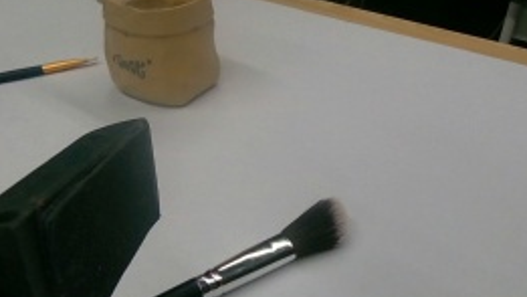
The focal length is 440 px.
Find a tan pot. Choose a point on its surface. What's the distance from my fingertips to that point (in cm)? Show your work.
Where the fingertips would meet: pixel (361, 142), depth: about 11.2 cm
Tan pot: pixel (158, 25), depth: about 29.1 cm
Forward = object depth - fingertip depth = 29.1 - 11.2 = 17.9 cm
Right of the fingertips: about -12.0 cm
Down from the fingertips: about -6.8 cm
Distance = sqrt(forward^2 + right^2 + down^2) = sqrt(17.9^2 + (-12.0)^2 + (-6.8)^2) = 22.6 cm
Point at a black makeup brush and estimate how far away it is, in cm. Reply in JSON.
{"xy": [309, 235], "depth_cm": 21.3}
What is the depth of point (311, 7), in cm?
58.5
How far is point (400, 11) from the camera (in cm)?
193.2
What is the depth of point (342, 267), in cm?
21.3
